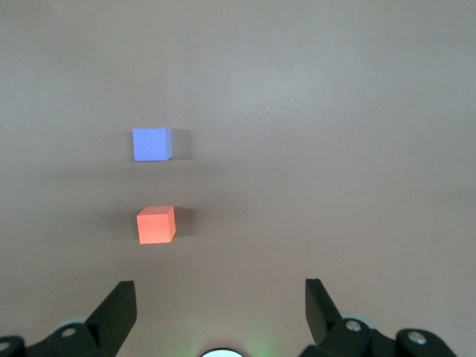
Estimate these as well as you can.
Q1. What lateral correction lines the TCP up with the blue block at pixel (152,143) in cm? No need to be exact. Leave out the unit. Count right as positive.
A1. -15

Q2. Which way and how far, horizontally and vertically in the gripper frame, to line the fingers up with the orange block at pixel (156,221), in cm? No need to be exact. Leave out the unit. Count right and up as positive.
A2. [-15, -7]

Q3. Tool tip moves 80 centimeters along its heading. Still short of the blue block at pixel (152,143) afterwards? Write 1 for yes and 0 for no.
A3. 0

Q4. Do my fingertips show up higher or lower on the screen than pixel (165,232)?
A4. lower

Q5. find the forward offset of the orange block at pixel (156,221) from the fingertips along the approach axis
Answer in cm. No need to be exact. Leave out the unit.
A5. 40

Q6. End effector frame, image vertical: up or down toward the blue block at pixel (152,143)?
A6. up

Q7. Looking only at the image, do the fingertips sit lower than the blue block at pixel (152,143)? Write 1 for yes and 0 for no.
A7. 1

